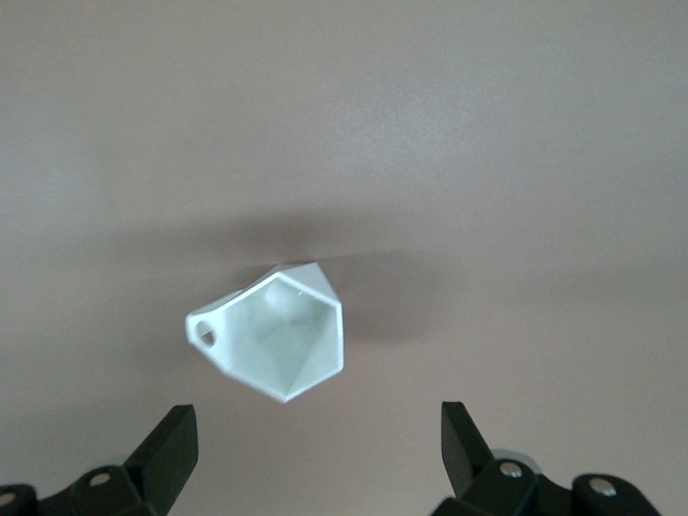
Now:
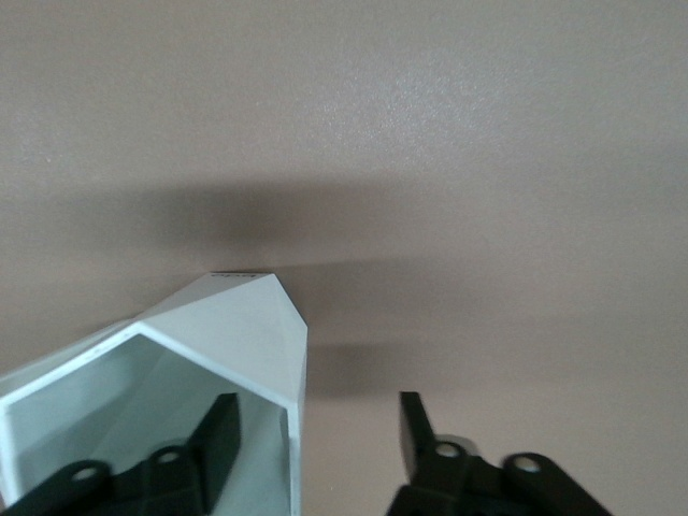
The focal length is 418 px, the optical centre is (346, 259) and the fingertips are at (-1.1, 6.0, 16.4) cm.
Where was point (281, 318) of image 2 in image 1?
[326, 281]
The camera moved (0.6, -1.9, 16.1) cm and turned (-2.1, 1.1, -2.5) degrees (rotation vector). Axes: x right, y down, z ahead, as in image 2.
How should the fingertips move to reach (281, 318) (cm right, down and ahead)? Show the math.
Match in image 1: (326, 281)
Lens distortion: small
With the camera's turn undone = (326, 281) rotated by (2.1, -1.1, 2.5) degrees = (317, 265)
Shift in y = 265 − 318 = -53 px
Pixels from centre = 265 − 259 = 6 px
Depth = (focal length × move down − pixels from centre × move ahead) / shift = (418 × (-1.9) − 6 × 16.1) / (-53) = (-794.2 − 96.6) / (-53) = -890.8 / (-53) = 16.8 cm
Right of the camera = (x − centre x) × depth / focal length = (281 − 346) × 16.8 / 418 = -2.6 cm
Down from the camera = (y − centre y) × depth / focal length = (318 − 259) × 16.8 / 418 = 2.4 cm
From the fingertips = (right, down, depth) − fingertips = (-2.6, 2.4, 16.8) − (-1.1, 6.0, 16.4) = (-1.5, -3.6, 0.4) cm
Is that point where the fingertips would close? no
